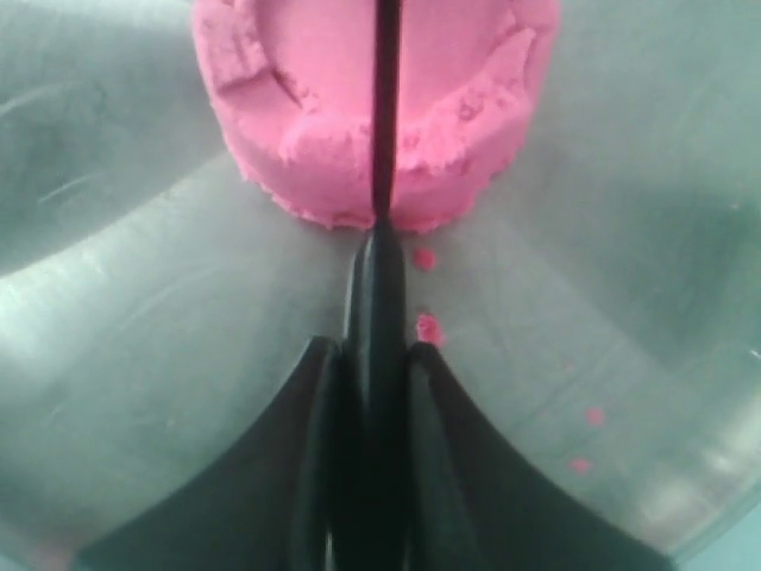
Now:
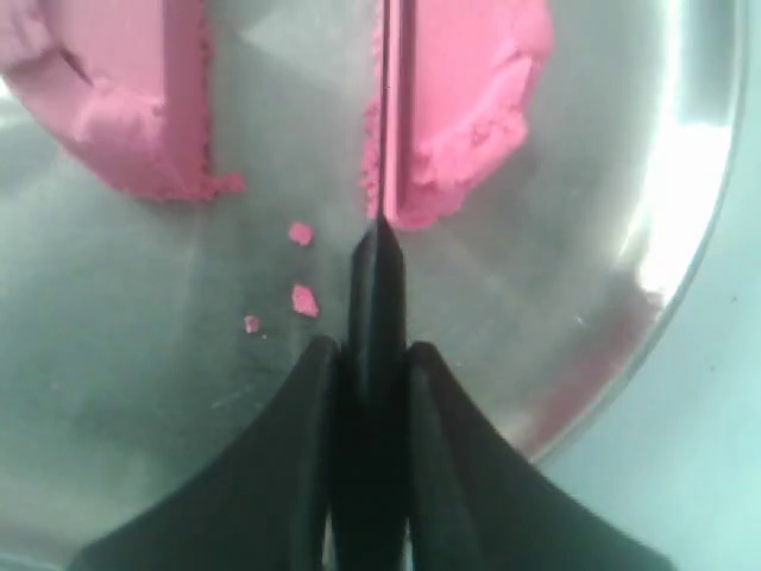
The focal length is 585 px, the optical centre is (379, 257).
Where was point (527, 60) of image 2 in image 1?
moved
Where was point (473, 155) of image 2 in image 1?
moved
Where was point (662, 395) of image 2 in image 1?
out of view
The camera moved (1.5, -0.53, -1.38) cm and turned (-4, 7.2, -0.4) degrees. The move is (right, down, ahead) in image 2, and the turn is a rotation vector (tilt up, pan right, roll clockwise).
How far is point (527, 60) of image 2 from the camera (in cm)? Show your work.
In image 1: it moved, so can't triangulate
Depth ≈ 12.4 cm
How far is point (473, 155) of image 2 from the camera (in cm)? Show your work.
In image 1: it moved, so can't triangulate
Depth ≈ 12.4 cm
